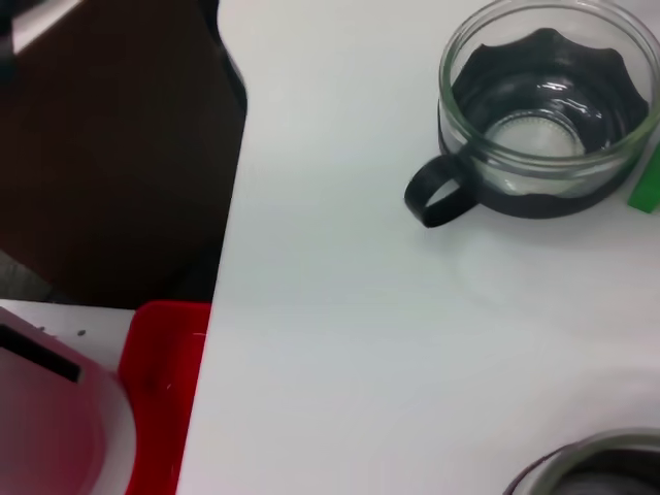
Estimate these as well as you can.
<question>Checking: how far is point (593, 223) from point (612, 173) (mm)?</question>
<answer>30</answer>
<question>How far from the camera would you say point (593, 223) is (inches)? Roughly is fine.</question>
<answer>10</answer>
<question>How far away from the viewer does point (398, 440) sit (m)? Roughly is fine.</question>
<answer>0.22</answer>
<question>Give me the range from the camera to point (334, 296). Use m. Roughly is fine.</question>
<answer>0.25</answer>
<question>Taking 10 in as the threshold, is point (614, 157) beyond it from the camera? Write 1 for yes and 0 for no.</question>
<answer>0</answer>
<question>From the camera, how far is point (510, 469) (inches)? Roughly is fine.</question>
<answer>8</answer>
